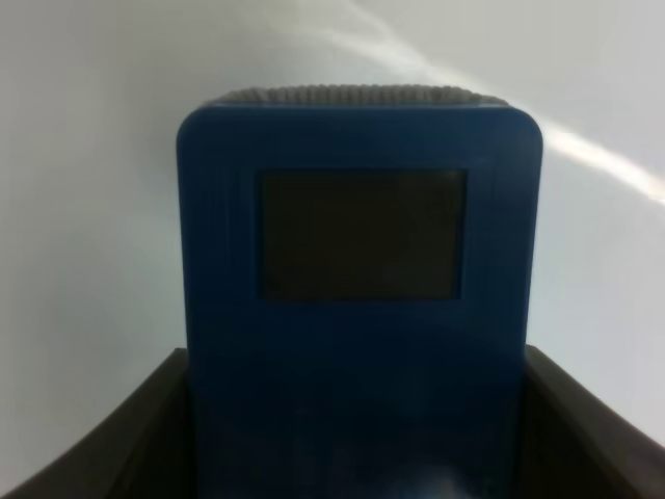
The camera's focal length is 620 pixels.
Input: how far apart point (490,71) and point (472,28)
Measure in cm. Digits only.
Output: 1.7
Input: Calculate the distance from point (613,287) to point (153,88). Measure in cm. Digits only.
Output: 19.2
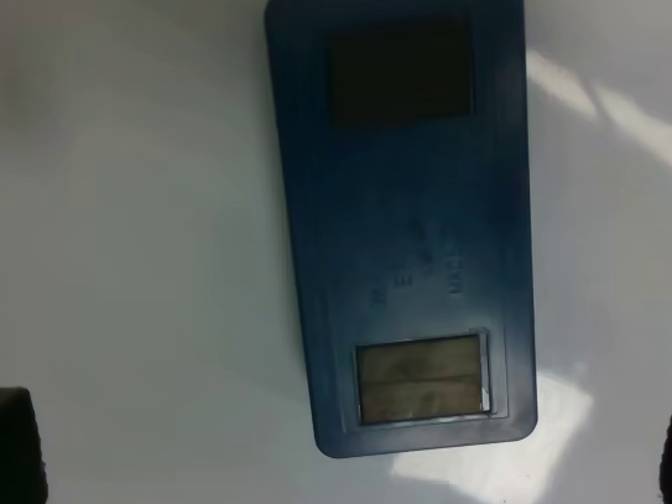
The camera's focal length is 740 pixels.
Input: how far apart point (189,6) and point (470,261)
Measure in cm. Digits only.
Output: 8.9
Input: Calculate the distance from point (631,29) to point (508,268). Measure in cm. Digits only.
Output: 6.6
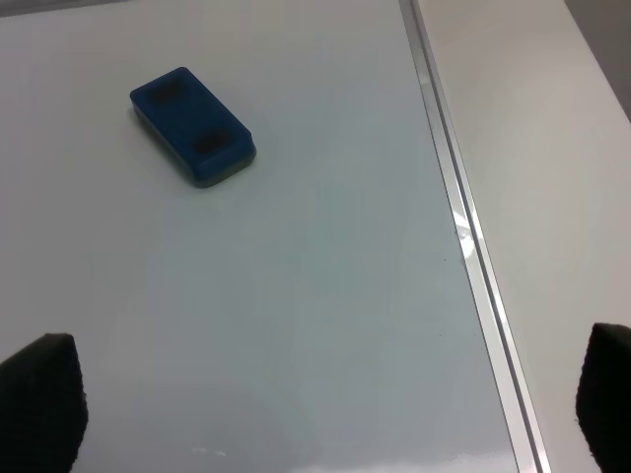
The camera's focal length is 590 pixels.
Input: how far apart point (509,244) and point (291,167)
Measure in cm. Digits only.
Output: 17.2
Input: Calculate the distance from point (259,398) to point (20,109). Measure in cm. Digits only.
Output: 35.4
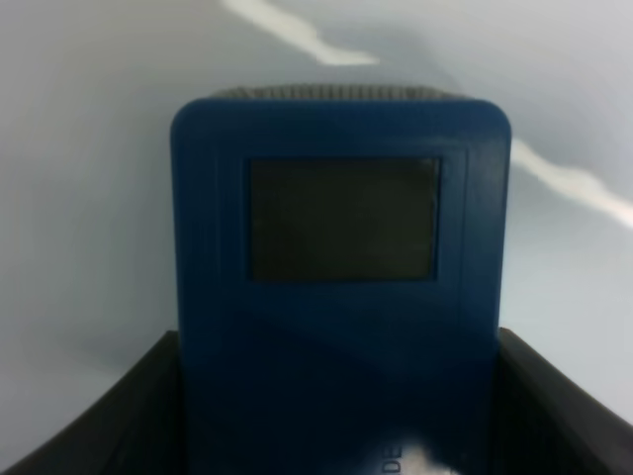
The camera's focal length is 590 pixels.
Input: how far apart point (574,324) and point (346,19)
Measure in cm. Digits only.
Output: 8.6
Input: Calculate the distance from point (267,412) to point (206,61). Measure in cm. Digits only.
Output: 7.3
